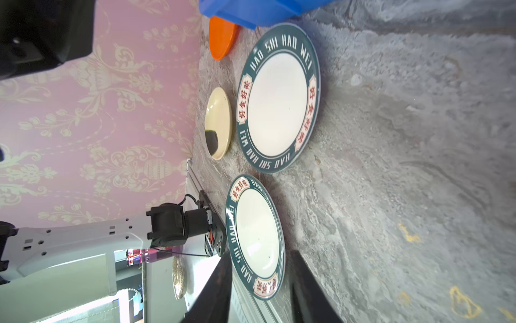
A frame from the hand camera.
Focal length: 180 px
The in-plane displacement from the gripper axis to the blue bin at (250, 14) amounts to 9 mm left and 137 mm up.
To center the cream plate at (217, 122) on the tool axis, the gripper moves 93 mm left and 37 mm down.
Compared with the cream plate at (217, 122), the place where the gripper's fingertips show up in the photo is lower.
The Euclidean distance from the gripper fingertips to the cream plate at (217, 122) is 370 mm.
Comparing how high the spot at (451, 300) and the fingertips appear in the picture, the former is lower.
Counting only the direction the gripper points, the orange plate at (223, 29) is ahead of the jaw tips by 406 mm.
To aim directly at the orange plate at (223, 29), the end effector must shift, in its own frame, up.
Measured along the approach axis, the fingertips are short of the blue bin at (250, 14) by 224 mm.
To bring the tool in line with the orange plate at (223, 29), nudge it left.
